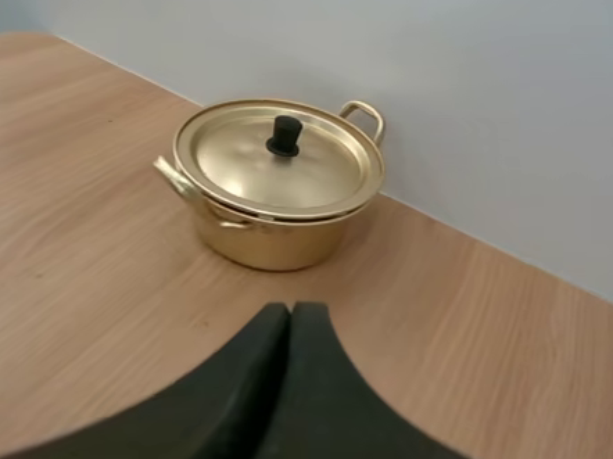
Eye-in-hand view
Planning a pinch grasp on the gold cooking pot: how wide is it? 15.7 cm
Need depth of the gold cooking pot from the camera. 39.3 cm
